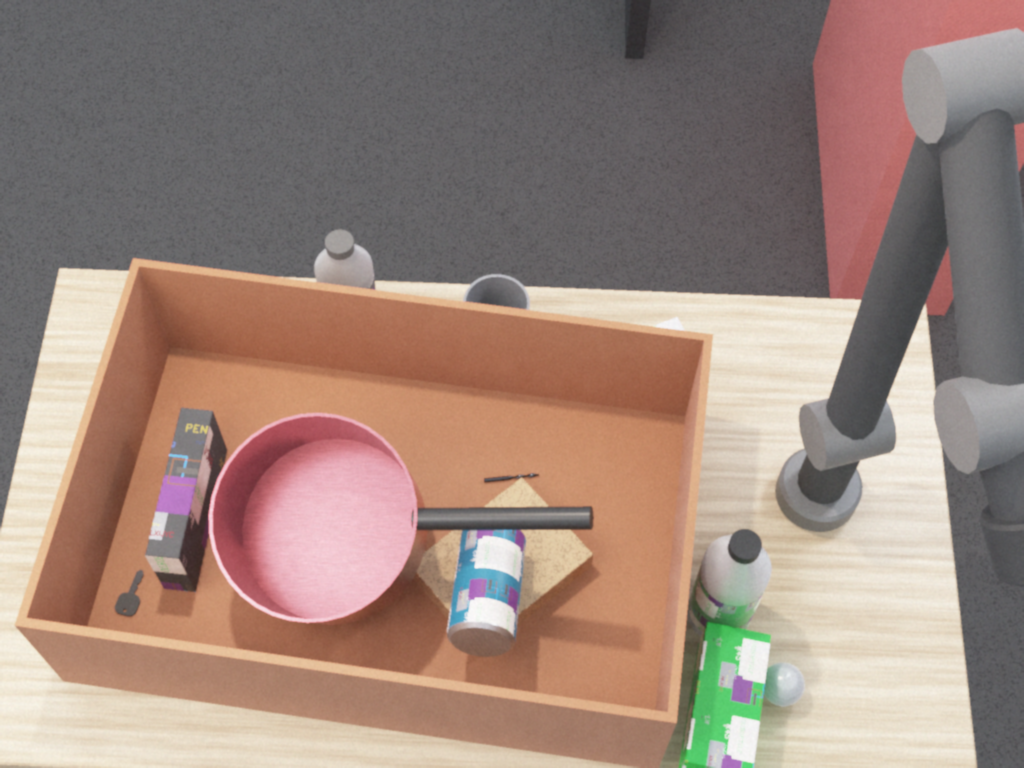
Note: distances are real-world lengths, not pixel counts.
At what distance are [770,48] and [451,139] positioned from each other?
679mm

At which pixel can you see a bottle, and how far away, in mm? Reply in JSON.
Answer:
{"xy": [729, 582], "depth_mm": 1372}

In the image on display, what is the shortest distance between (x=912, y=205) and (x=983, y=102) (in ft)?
0.425

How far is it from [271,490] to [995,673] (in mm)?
1355

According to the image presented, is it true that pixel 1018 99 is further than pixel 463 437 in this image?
No

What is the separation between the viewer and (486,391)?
1.628 metres

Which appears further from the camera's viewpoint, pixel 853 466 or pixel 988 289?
pixel 853 466

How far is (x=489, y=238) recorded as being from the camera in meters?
2.721

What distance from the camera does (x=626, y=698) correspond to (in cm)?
146.4

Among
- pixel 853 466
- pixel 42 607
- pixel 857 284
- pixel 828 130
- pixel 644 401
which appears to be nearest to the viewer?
pixel 42 607

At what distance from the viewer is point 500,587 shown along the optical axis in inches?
55.25

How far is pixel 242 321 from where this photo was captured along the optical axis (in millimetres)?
1575

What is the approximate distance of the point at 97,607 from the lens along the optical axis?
1.504m

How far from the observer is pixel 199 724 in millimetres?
1450

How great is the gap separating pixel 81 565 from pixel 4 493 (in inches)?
43.31

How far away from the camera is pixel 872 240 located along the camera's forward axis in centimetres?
244.7

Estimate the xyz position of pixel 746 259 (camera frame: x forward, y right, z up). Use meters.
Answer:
(2.704, 0.433, 0.230)

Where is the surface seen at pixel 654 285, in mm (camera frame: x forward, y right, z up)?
(2675, 261, 180)

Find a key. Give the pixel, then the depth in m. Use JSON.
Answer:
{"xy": [130, 598], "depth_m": 1.506}
